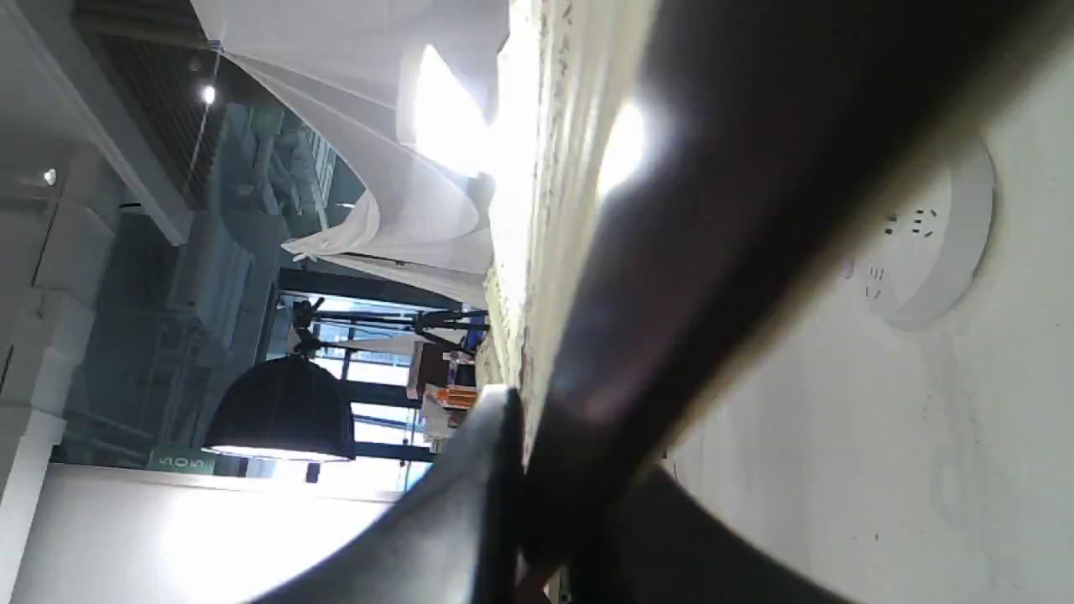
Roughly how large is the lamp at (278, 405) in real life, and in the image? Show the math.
True size: about 67.3 cm
Edge pixels: (222, 401), (350, 411)
Apparent size = sqrt((350 - 222)^2 + (411 - 401)^2) = 128 px
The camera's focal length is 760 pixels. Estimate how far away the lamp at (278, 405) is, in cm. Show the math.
Depth = focal length * true size / apparent size = 760 * 67.3 / 128 = 399.6 cm
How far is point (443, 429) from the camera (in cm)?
357.3
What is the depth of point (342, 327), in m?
4.749
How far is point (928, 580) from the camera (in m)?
0.502
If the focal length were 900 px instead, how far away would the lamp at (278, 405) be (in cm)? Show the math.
Depth = focal length * true size / apparent size = 900 * 67.3 / 128 = 473.2 cm
